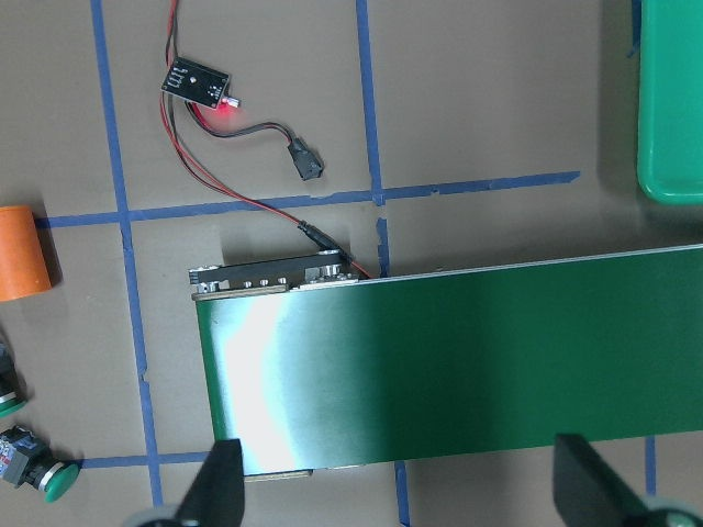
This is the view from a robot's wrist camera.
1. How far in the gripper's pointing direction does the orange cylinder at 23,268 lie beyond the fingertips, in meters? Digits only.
0.289
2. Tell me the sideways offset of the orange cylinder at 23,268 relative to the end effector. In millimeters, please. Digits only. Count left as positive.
306
